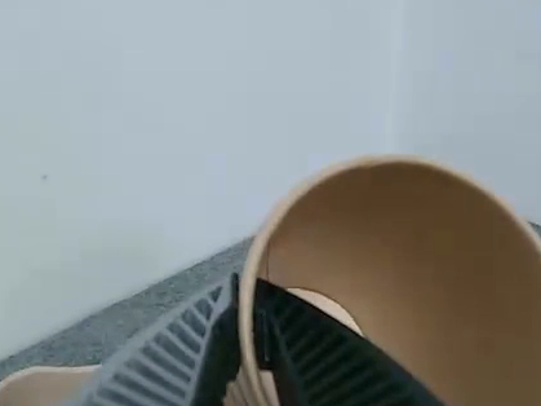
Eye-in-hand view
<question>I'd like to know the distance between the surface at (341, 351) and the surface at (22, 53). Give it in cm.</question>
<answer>approximately 34.7 centimetres</answer>
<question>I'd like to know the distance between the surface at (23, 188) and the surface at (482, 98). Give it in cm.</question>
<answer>approximately 45.8 centimetres</answer>
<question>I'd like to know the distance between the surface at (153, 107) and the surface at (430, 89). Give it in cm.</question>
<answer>approximately 33.9 centimetres</answer>
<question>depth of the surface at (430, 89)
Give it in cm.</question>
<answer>approximately 65.4 centimetres</answer>
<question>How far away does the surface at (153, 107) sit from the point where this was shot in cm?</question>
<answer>approximately 46.1 centimetres</answer>
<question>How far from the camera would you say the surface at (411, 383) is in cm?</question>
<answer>approximately 9.4 centimetres</answer>
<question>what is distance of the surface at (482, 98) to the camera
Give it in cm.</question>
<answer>approximately 61.6 centimetres</answer>
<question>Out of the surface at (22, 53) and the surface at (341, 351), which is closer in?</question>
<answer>the surface at (341, 351)</answer>
